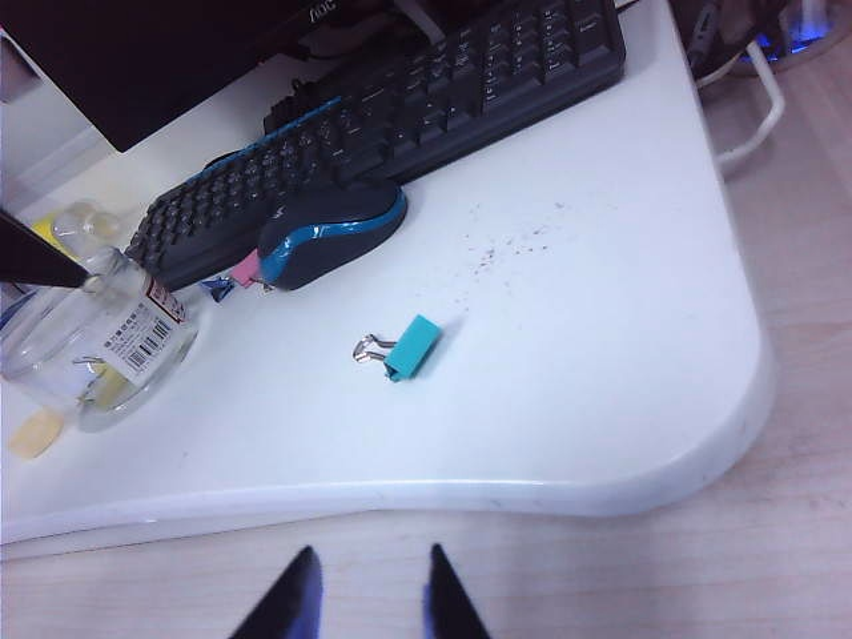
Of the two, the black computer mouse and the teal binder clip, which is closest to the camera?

I'd say the teal binder clip.

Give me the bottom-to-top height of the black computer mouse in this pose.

It stands 3.7 centimeters high.

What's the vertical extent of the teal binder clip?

It stands 1.6 centimeters high.

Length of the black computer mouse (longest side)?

9.2 centimeters or so.

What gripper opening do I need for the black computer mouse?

5.0 centimeters

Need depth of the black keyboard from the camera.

Maybe 35.7 centimeters.

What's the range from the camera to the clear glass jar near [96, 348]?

The clear glass jar near [96, 348] sits about 33.5 centimeters away.

